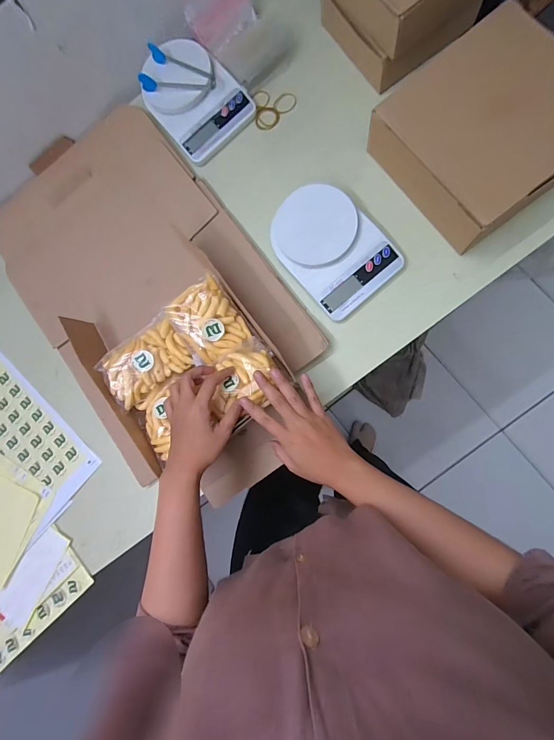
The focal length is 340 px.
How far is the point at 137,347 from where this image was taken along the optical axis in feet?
1.521

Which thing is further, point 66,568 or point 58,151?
point 58,151

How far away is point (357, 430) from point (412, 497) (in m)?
0.875

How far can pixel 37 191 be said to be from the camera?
57.9 centimetres

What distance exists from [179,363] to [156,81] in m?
0.447

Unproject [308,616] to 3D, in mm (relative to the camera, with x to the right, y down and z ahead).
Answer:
(20, 155, 212)

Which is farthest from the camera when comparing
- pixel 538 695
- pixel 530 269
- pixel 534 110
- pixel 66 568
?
pixel 530 269

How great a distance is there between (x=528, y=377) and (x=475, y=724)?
1.230 meters

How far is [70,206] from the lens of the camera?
57.1 centimetres

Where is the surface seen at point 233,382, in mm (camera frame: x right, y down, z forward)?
(-56, 17, 437)

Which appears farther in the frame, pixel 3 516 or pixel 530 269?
pixel 530 269

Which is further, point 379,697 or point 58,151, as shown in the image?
point 58,151

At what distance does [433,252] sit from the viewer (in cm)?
47.5

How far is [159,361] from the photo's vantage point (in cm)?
46.2

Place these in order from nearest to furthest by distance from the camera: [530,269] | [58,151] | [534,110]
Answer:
[534,110] → [58,151] → [530,269]

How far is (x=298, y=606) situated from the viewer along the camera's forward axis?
0.220 meters

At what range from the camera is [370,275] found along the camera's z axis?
47.1 centimetres

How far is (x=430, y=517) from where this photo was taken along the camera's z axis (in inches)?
13.08

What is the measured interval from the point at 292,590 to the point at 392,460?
3.449 feet

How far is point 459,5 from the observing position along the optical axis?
16.77 inches

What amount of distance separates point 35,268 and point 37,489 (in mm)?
361

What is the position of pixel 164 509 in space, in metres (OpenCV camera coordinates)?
(-0.121, 0.150, 0.363)

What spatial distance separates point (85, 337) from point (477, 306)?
4.040 ft
